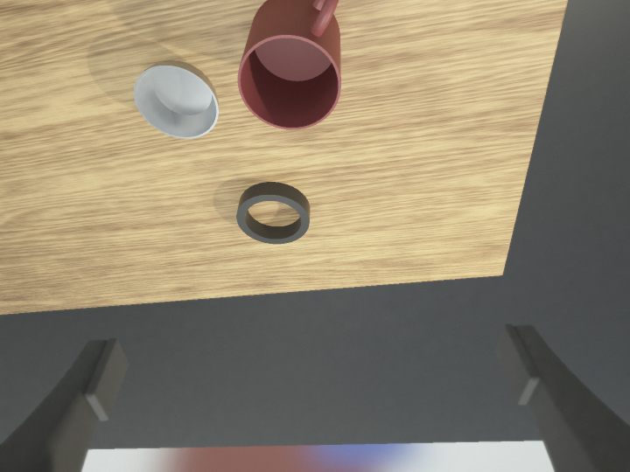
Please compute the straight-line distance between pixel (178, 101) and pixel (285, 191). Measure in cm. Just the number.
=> 16.6
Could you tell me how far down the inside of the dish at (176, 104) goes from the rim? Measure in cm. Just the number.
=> 2.7
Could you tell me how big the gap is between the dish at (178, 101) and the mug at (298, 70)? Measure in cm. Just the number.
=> 4.6
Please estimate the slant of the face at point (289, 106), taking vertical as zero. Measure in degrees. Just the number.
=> 0
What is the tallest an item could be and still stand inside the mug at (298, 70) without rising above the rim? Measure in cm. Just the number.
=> 8.1
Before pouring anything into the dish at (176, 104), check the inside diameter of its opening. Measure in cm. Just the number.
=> 8.0
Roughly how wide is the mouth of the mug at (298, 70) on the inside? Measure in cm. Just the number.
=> 8.2
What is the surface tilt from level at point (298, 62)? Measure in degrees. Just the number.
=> 0
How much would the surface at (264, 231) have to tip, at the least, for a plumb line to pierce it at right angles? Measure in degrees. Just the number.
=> 90
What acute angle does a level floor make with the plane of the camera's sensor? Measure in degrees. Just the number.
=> 49
